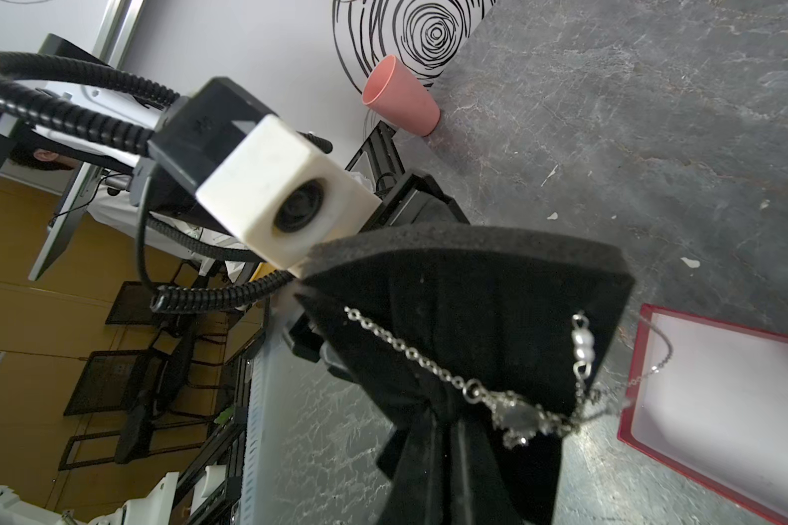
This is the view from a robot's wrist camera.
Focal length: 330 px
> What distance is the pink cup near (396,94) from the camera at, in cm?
46.8 centimeters
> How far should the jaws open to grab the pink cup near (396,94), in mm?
70 millimeters
